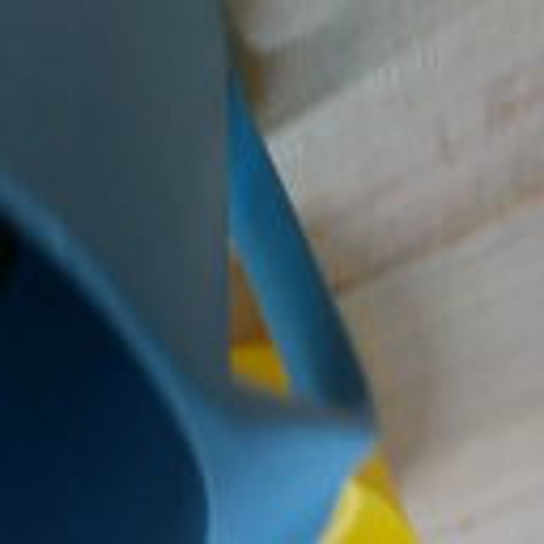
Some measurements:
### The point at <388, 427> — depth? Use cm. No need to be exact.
~20 centimetres

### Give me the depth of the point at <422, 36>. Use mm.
~136 millimetres

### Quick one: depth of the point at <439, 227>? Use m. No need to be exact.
~0.16 metres

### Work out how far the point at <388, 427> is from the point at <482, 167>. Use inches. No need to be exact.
~3 inches

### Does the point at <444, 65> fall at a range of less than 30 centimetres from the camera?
yes

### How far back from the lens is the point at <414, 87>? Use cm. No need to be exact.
~14 centimetres

